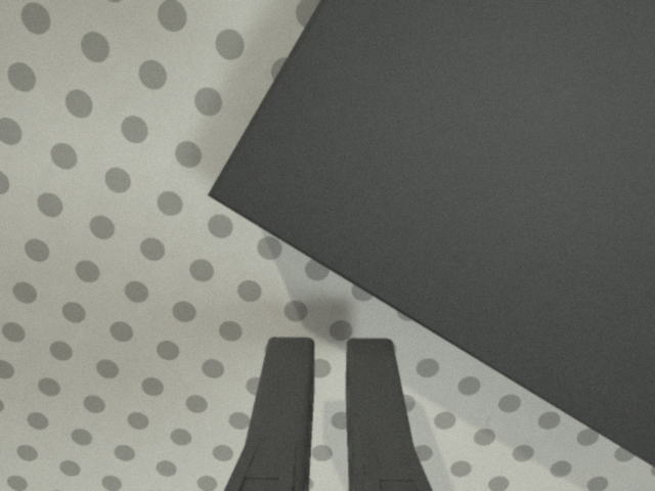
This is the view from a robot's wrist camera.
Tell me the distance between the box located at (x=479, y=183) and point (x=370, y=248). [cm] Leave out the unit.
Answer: 1.8
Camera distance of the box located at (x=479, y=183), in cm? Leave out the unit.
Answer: 6.8
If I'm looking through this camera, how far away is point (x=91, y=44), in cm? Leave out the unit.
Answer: 8.2
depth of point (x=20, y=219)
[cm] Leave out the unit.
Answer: 9.3
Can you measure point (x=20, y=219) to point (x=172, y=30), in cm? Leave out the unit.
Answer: 4.7
